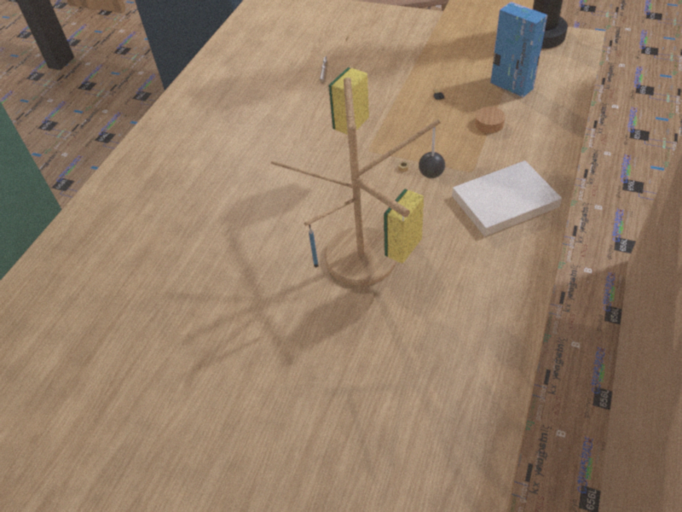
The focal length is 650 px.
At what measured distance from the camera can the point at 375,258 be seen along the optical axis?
3.642 feet

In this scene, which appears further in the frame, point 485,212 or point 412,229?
point 485,212

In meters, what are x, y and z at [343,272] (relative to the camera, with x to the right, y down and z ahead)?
(0.005, 0.028, 1.094)

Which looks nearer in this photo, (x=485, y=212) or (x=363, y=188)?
(x=363, y=188)

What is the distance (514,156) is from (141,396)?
0.813 metres

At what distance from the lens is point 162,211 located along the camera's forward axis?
124.0 cm

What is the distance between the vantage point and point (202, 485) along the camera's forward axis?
88.8 centimetres

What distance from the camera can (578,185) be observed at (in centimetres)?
228.3

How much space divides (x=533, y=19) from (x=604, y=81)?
62.23 inches

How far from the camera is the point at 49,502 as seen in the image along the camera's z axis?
889mm

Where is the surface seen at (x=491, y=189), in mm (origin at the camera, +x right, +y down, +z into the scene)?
(275, -122, 1184)

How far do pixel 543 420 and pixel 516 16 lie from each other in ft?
3.400

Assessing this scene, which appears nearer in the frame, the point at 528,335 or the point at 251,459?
the point at 251,459

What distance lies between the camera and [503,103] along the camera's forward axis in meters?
1.379

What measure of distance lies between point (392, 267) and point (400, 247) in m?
0.123

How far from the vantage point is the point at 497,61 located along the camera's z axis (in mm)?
1377

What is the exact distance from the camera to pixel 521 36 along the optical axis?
4.251 ft
